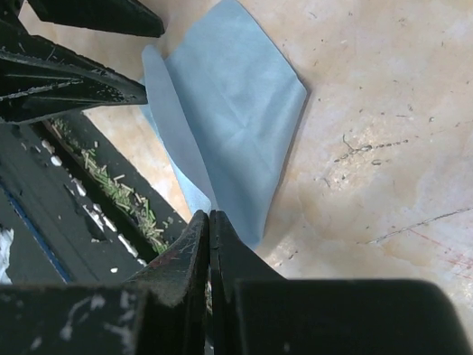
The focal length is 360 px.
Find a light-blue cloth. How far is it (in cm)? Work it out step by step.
Position in the image: (226, 96)
Edges: (172, 165), (302, 84)
Size in pixels = √((302 - 172)² + (165 - 84)²) = 153 px
True size ≈ 7.5 cm
Distance from the camera = focal length × true size / size in pixels = 360 × 7.5 / 153 = 17.6 cm
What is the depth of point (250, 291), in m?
0.034
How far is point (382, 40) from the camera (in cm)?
15.6
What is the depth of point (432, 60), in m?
0.147
